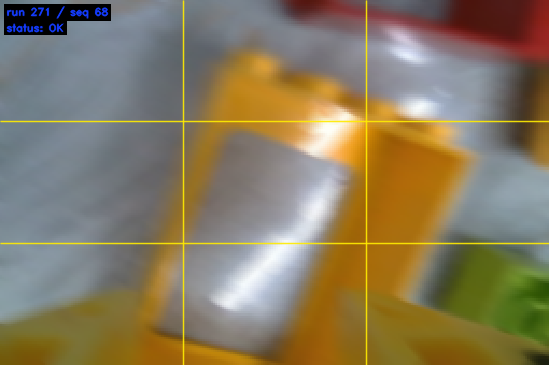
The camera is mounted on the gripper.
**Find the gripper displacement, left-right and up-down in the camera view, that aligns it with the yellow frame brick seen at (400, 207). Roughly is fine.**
Right: 4 centimetres and up: 1 centimetre.

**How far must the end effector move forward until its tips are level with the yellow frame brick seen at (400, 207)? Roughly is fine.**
3 centimetres.

